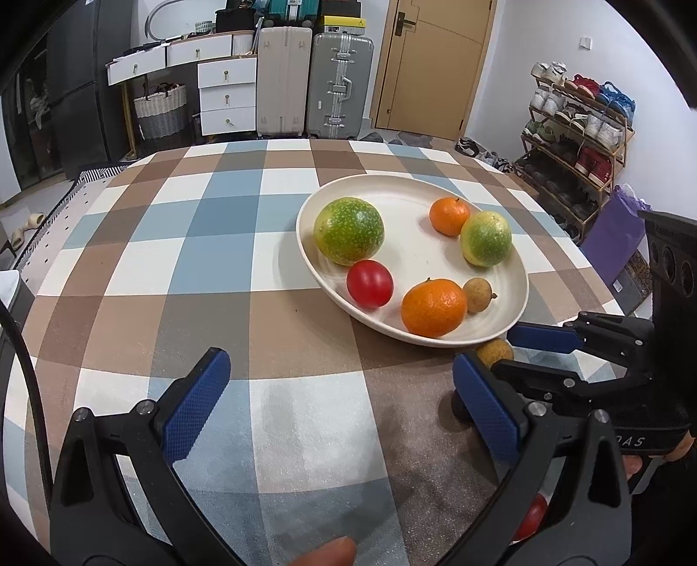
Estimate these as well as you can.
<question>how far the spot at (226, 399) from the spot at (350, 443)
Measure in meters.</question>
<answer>0.081 metres</answer>
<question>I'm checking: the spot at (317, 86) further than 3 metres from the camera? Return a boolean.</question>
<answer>false</answer>
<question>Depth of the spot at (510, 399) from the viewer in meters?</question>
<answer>0.071 metres</answer>
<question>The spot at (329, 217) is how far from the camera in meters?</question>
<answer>0.198 metres</answer>
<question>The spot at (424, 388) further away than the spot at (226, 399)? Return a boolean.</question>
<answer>true</answer>
